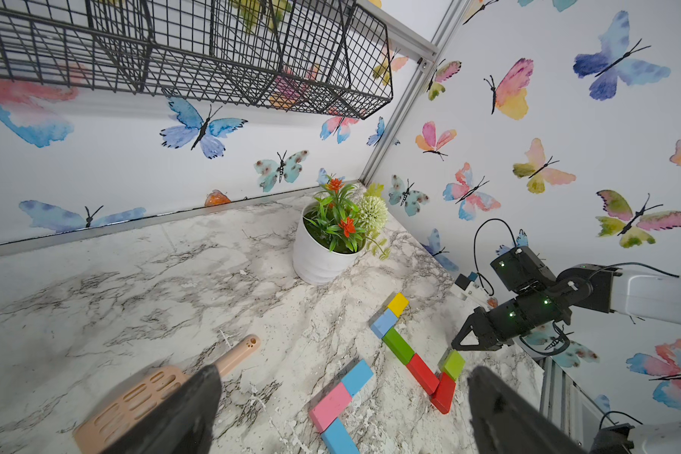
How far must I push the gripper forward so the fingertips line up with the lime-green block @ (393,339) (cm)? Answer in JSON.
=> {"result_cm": 28.2}
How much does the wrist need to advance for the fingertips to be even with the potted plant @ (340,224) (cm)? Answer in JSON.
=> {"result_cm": 30.9}
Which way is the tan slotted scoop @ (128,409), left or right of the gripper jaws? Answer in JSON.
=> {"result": "left"}
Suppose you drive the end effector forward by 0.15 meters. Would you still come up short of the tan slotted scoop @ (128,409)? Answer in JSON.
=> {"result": false}
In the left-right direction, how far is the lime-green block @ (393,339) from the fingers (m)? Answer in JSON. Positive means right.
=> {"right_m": 0.096}
